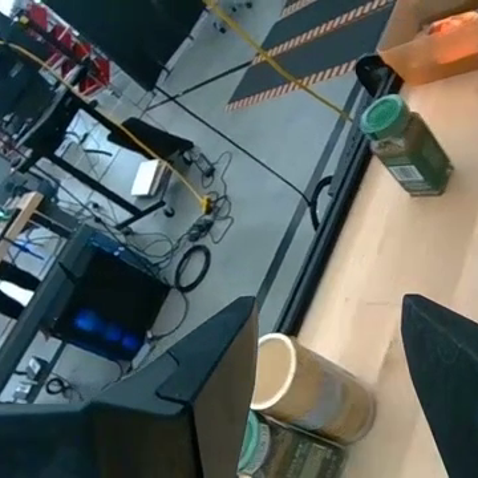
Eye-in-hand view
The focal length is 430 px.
Tell me the width of the green-lidded jar @ x=406, y=148 in the real world. Round it. Reply in plain English.
Answer:
2 inches or so.
how long is the green-lidded jar @ x=406, y=148 actually, not in the image
Round it. Reply in plain English.
Answer:
Estimated 4 inches.
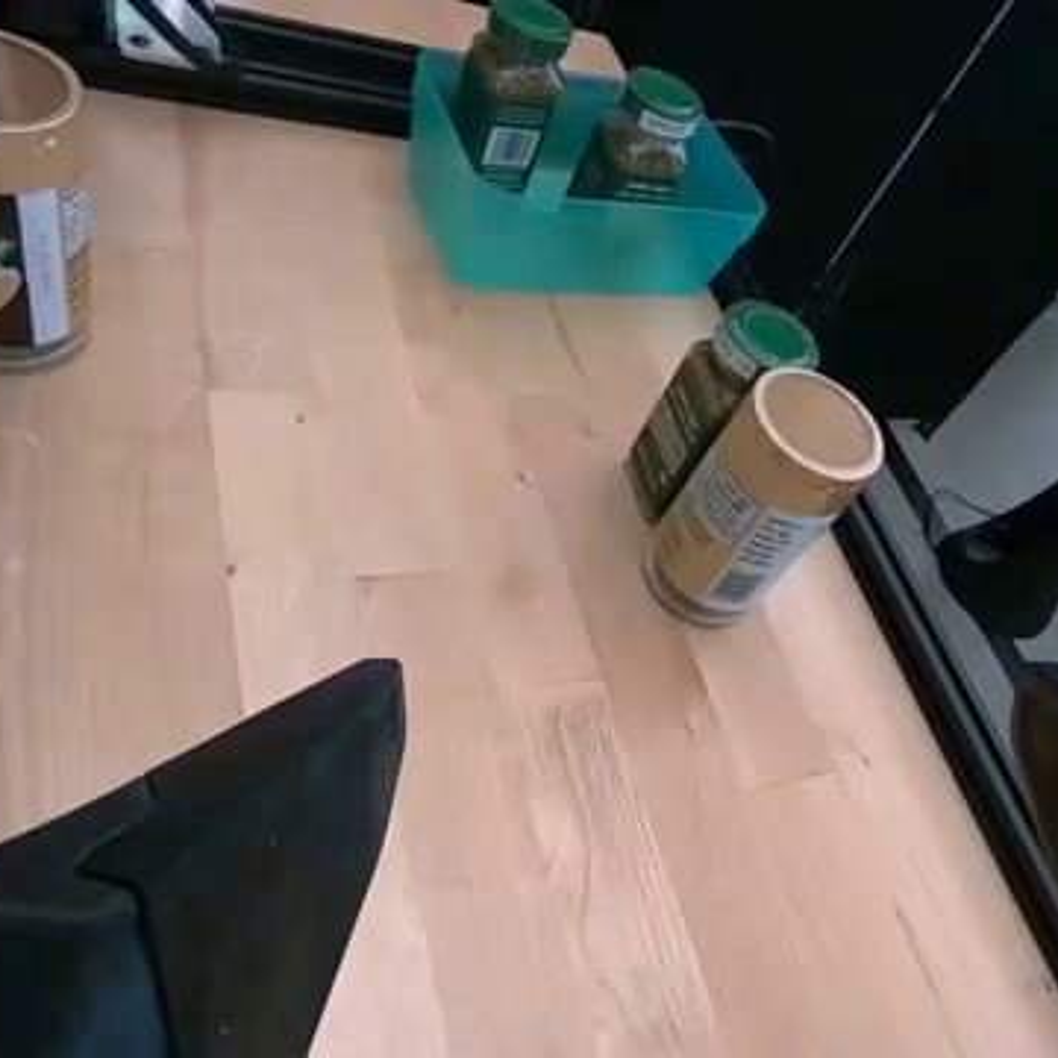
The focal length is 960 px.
Tell me the width of the green jar @ x=630, y=171 in the real world. Round it. Reply in plain English.
Answer:
2 inches or so.
